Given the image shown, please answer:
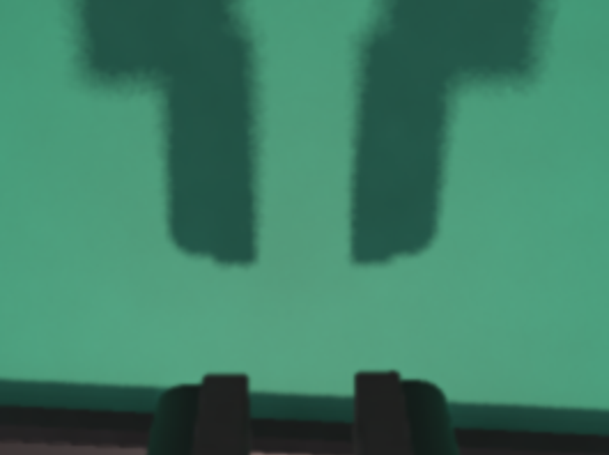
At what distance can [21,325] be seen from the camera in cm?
17.2

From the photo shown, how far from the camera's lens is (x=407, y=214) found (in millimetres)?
163

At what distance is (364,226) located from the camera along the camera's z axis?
0.16m

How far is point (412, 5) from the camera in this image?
147mm

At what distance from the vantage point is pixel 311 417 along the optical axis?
18.1cm
